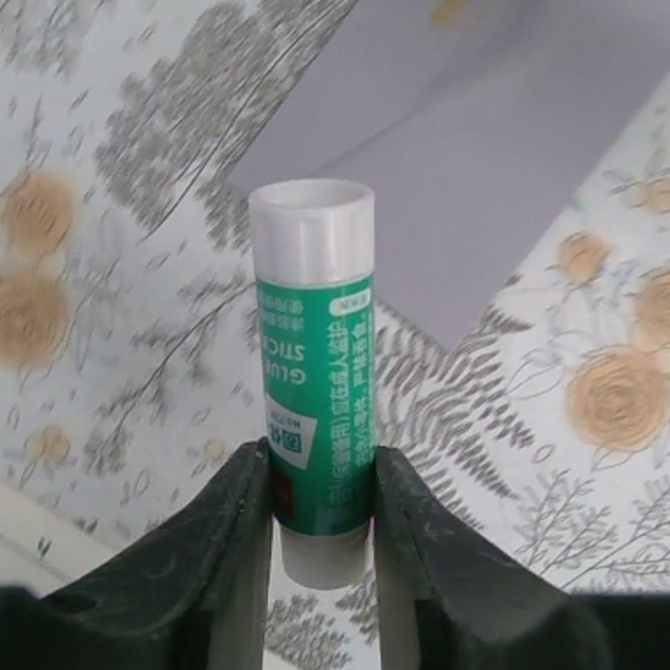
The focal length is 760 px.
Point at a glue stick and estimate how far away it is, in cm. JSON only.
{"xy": [307, 214], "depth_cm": 11.0}
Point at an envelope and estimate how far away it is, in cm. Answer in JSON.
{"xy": [510, 41], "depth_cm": 28.5}
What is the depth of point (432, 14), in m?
0.285
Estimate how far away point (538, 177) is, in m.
0.289
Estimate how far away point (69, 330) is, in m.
0.298
